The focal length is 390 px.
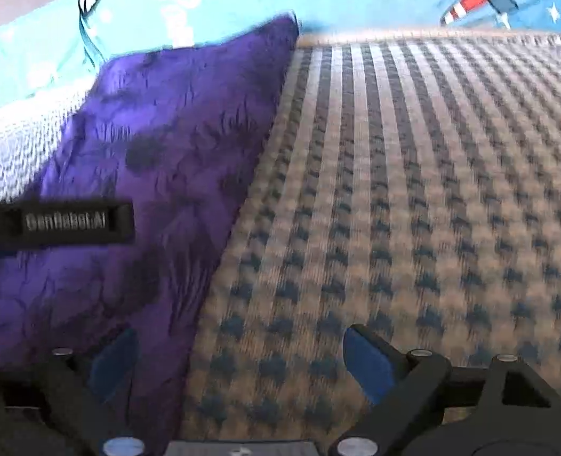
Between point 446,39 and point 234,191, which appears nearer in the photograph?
point 234,191

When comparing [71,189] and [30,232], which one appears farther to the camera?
[71,189]

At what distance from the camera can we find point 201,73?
1.136 feet

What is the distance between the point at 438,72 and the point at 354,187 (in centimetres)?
22.8

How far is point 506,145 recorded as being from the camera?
27.3cm

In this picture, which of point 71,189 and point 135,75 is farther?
point 135,75

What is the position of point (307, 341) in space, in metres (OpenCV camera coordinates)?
(0.014, 0.055, 0.187)

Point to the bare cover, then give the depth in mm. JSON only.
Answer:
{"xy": [448, 214], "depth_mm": 232}

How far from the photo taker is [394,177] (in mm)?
269

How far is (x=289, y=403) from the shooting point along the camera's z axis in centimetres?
16.8

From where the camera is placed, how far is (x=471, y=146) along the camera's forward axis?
11.05 inches

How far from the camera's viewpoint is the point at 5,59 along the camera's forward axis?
1.903 ft

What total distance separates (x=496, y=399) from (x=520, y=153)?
0.260 m

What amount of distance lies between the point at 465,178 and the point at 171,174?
0.201m

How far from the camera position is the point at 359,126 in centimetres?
32.8

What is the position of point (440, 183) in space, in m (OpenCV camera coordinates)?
(0.109, -0.030, 0.255)

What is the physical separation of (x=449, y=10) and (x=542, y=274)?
0.458 metres

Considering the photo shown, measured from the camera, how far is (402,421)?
64mm
